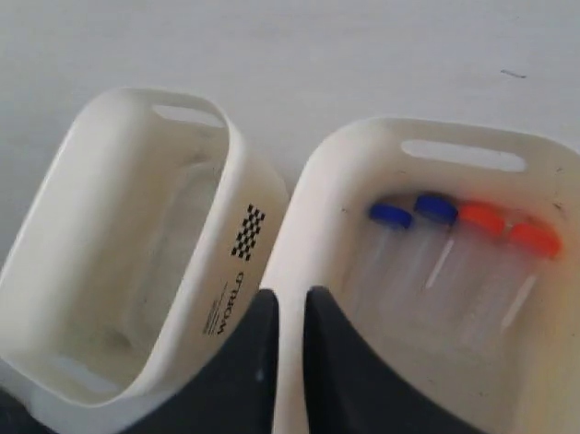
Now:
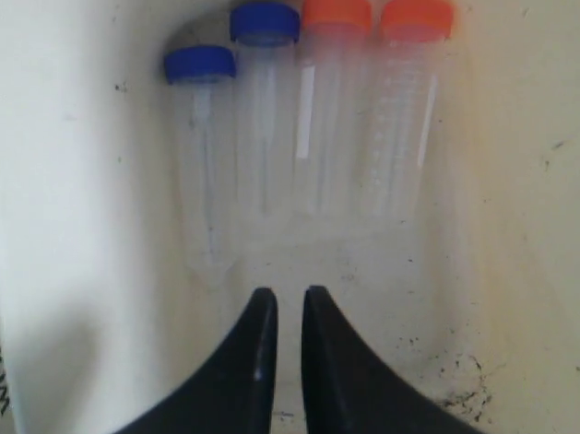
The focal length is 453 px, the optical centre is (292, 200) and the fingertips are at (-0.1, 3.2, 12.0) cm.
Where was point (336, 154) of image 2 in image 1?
[450, 294]
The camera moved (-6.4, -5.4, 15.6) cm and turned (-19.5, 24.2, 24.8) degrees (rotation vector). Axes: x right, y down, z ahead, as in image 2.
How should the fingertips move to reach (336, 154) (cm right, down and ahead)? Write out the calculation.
Match in image 1: (450, 294)
Lens distortion: small
Corrected for the turn = (450, 294) rotated by (19.5, -24.2, -24.8) degrees = (247, 109)
Parallax in x = 247 - 336 = -89 px
Pixels from centre = 247 - 292 = -45 px
Depth = (focal length * move right - pixels from centre * move ahead) / parallax = (453 * (-6.4) - (-45) * 15.6) / (-89) = (-2899.2 - (-702)) / (-89) = -2197.2 / (-89) = 24.7 cm
Right of the camera = (x - centre x) * depth / focal length = (336 - 292) * 24.7 / 453 = 2.4 cm
Down from the camera = (y - centre y) * depth / focal length = (154 - 200) * 24.7 / 453 = -2.5 cm
From the fingertips = (right, down, depth) - fingertips = (2.4, -2.5, 24.7) - (-0.1, 3.2, 12.0) = (2.5, -5.7, 12.7) cm
Is that point where the fingertips would close? no
